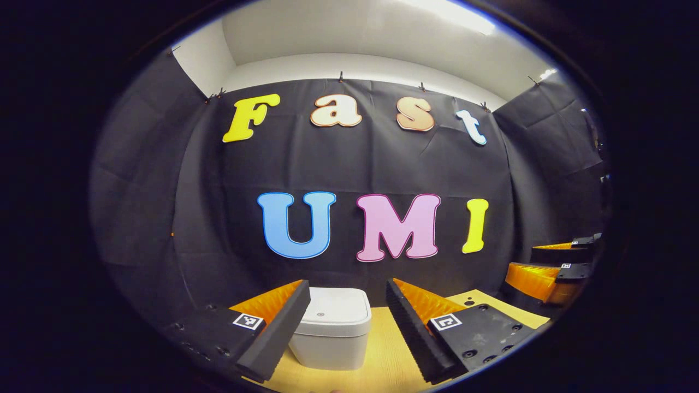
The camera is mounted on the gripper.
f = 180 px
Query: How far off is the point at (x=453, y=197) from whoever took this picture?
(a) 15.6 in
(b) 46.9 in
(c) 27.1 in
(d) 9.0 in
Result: (c)
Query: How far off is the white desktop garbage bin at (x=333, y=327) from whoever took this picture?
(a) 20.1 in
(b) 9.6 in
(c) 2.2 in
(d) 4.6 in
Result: (b)
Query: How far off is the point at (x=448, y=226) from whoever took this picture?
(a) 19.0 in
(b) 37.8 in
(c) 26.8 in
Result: (c)
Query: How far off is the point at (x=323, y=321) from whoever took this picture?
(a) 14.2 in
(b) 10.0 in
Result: (b)
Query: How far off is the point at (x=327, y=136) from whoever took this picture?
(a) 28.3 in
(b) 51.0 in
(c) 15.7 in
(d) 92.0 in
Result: (a)
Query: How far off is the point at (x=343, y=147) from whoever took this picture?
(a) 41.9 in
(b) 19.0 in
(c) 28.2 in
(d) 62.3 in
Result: (c)
